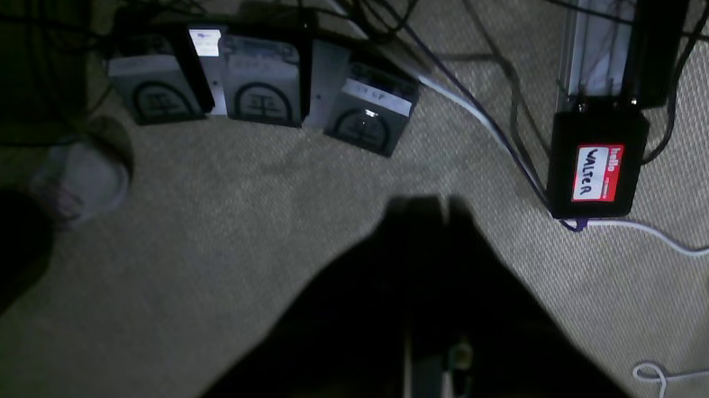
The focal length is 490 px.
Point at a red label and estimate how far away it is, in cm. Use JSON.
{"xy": [595, 165], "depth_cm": 59.2}
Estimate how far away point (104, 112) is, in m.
0.622
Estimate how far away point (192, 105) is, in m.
0.575
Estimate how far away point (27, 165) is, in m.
0.634
